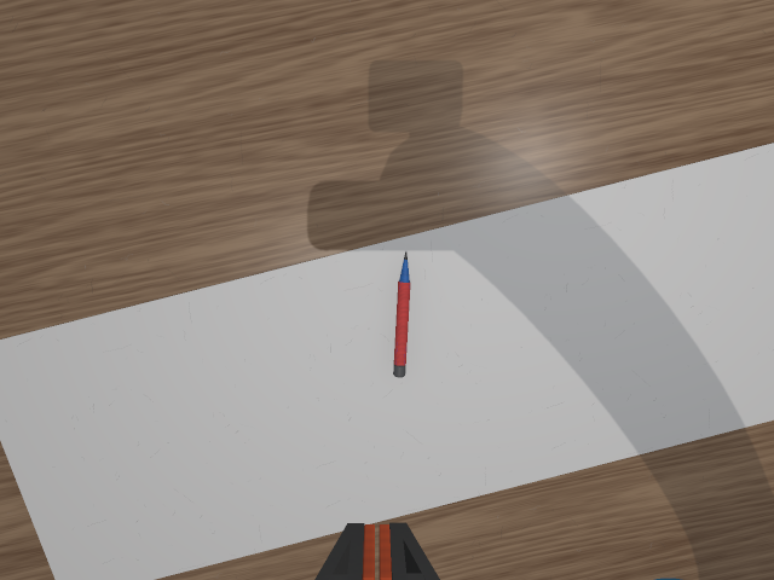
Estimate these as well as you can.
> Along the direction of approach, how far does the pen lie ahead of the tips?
Approx. 25.9 centimeters.
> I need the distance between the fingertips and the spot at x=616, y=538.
Approx. 39.1 centimeters.
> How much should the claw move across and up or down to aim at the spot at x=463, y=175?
Right: 6.4 centimeters and up: 8.4 centimeters.
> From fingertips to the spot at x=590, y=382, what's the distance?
Approx. 32.5 centimeters.
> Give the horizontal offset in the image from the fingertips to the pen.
Right: 1.9 centimeters.
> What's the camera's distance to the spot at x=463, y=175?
Approx. 34.9 centimeters.
